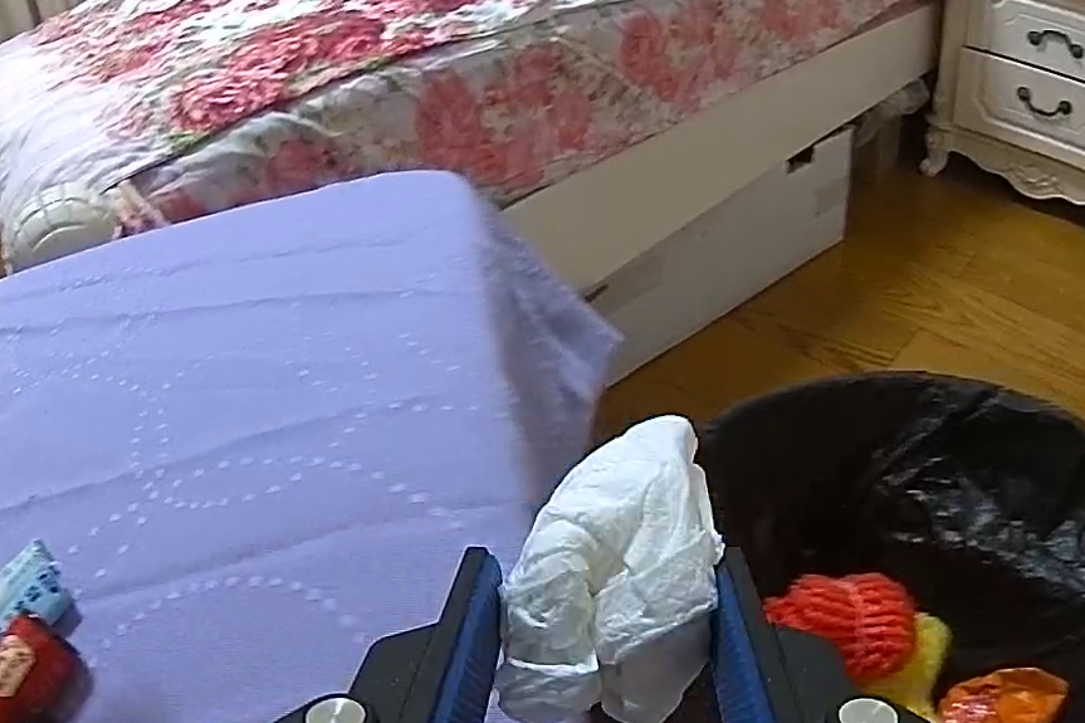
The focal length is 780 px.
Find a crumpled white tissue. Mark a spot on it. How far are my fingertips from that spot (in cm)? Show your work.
Where the fingertips would meet: at (612, 594), depth ≈ 12.9 cm
Crumpled white tissue: at (617, 575), depth ≈ 10.8 cm
Forward = object depth - fingertip depth = 10.8 - 12.9 = -2.1 cm
Right of the fingertips ≈ 0.1 cm
Down from the fingertips ≈ -0.9 cm
Total distance = √(forward² + right² + down²) = √((-2.1)² + 0.1² + (-0.9)²) = 2.3 cm
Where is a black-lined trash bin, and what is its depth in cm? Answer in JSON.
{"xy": [1084, 475], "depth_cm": 31.1}
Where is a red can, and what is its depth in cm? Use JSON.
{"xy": [9, 680], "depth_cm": 15.3}
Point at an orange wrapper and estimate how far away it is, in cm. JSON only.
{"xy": [1002, 707], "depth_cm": 28.5}
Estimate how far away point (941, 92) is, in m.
1.500
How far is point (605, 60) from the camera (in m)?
0.814
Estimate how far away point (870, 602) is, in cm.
31.4
